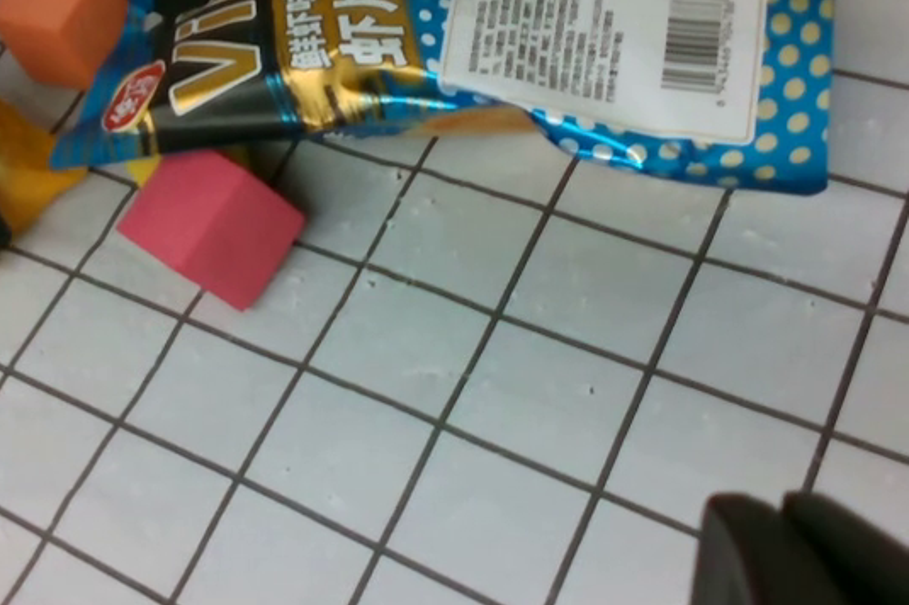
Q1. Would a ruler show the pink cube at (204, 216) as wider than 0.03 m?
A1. yes

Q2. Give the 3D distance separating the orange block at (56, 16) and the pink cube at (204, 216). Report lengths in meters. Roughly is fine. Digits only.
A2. 0.12

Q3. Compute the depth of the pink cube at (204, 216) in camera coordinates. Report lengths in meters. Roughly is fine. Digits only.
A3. 0.30

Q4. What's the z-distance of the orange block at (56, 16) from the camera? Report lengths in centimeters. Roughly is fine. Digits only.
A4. 36

